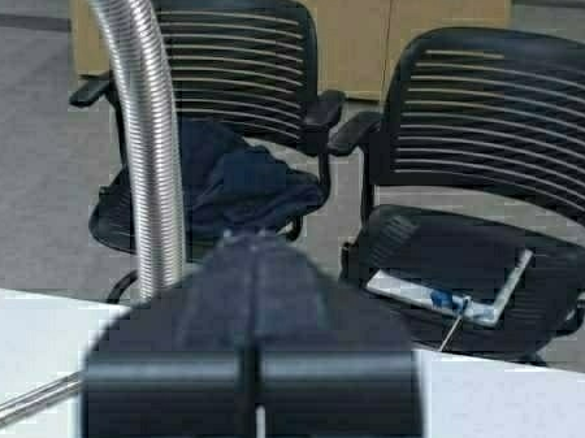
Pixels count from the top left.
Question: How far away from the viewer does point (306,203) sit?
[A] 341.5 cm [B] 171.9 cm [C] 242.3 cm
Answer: B

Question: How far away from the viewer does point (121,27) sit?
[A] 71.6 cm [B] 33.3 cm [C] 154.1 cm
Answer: B

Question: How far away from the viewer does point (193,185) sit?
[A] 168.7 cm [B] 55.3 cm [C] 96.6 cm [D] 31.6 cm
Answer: A

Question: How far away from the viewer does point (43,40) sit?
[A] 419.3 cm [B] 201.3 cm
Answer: A

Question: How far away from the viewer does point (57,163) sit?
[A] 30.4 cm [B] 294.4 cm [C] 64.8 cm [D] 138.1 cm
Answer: B

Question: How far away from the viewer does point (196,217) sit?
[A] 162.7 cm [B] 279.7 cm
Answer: A

